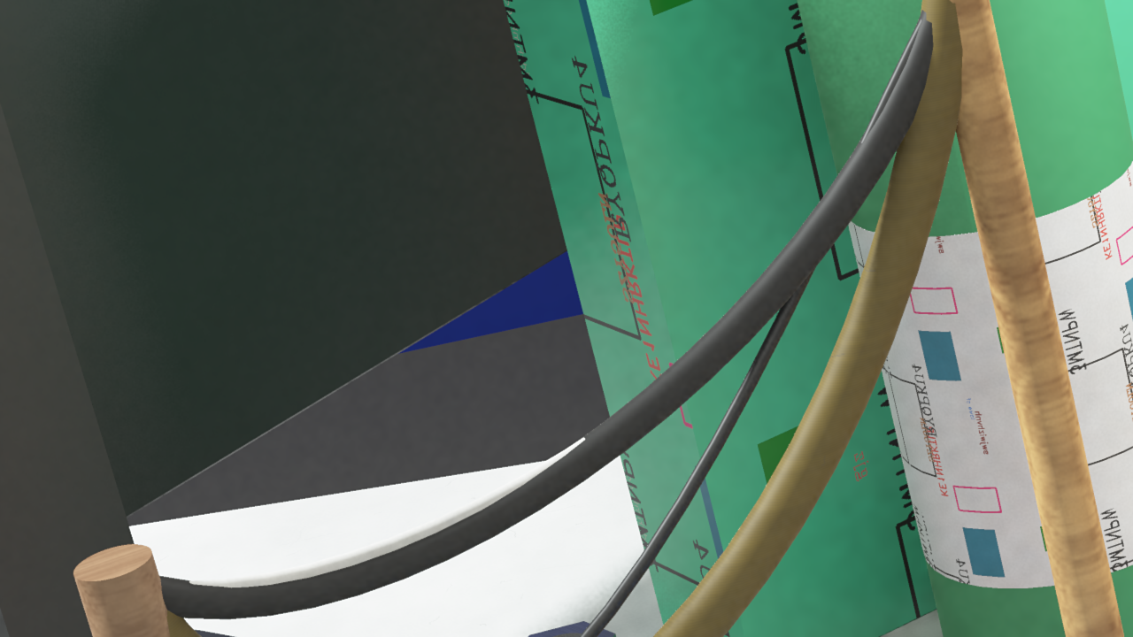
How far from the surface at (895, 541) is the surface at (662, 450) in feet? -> about 0.3 ft
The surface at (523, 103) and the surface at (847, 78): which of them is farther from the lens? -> the surface at (523, 103)
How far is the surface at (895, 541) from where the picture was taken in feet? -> about 4.1 ft
